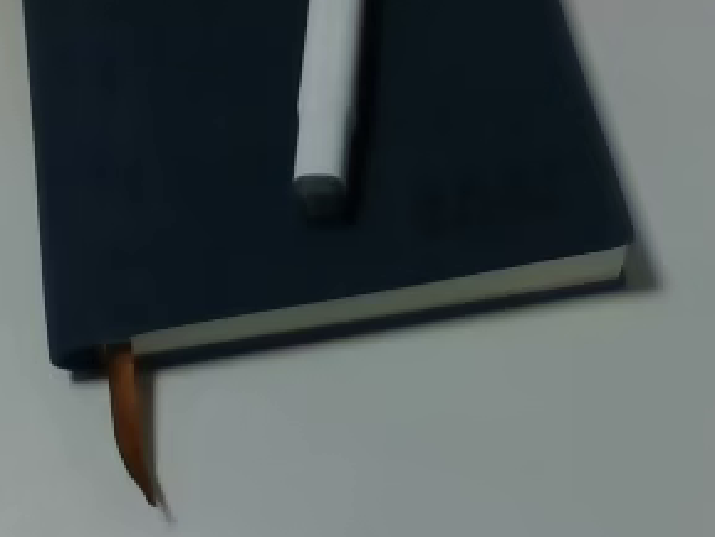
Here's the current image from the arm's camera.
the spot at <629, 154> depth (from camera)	43.0 cm
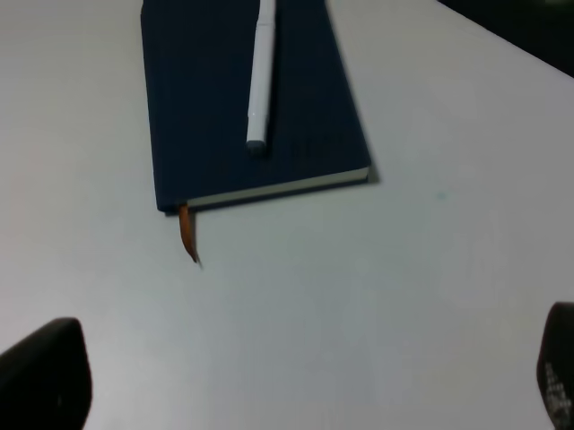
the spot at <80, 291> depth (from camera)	37.2 cm
